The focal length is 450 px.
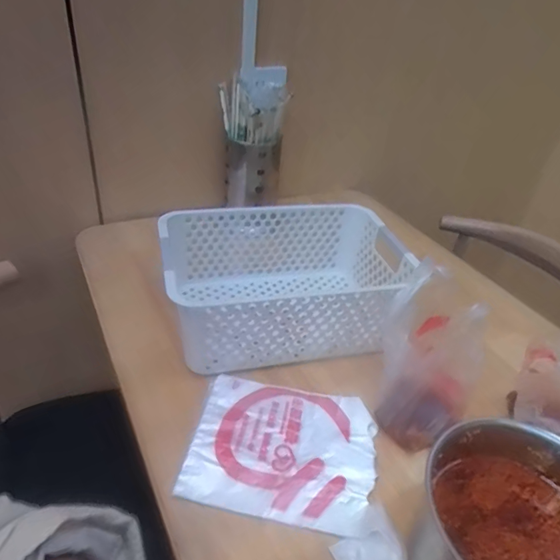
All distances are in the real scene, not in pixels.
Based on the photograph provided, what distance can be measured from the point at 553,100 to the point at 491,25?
1.066ft

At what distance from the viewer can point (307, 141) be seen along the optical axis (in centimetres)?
90.6

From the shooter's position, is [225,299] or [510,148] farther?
[510,148]

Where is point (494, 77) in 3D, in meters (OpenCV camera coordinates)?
(0.462, -0.436, 0.979)

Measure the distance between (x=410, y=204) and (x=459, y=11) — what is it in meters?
0.39

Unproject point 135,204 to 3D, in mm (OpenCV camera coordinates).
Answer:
(-334, -175, 1049)

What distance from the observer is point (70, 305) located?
75.1 centimetres

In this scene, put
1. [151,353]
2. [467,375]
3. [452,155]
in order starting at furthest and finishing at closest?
[452,155] > [151,353] > [467,375]

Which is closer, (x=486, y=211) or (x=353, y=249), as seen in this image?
(x=353, y=249)

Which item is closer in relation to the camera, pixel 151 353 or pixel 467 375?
pixel 467 375

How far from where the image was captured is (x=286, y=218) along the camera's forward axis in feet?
2.12

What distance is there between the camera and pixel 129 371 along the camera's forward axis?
21.18 inches

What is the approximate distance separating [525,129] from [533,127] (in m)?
0.03

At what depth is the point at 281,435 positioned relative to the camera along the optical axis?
0.47 meters

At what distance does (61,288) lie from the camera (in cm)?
72.0

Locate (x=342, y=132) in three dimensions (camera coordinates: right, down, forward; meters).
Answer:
(0.126, -0.298, 0.916)

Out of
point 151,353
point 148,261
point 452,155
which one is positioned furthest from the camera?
point 452,155

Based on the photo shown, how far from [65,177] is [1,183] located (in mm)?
51

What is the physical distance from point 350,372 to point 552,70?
957mm

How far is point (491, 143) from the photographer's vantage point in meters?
1.09

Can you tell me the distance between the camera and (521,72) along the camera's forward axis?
1.01 meters

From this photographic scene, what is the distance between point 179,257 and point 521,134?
37.38 inches

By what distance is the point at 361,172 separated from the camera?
36.78 inches
